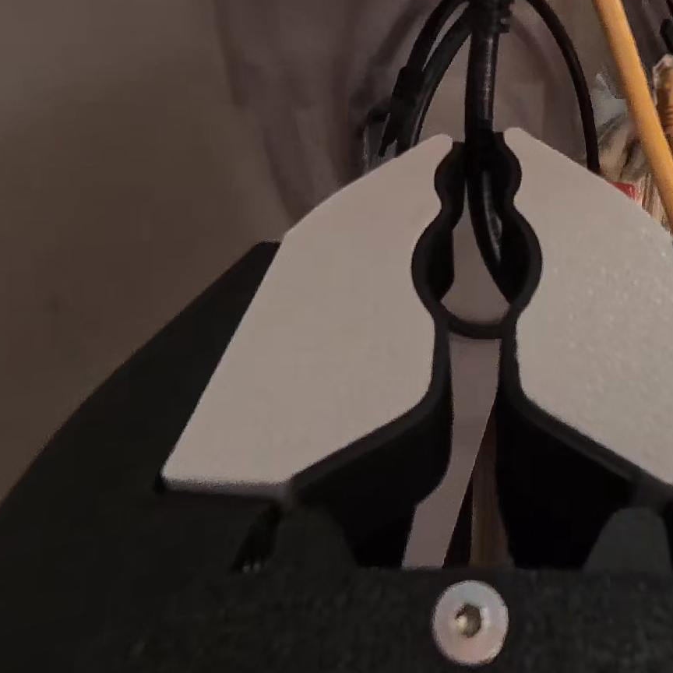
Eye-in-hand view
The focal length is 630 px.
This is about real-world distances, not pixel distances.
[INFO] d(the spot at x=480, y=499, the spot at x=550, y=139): 6 inches
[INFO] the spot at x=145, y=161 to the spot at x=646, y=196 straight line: 11 inches
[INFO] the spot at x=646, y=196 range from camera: 13 inches
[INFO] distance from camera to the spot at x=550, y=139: 11 inches
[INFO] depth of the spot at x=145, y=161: 6 inches
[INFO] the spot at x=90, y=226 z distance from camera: 6 inches
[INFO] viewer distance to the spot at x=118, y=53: 6 inches
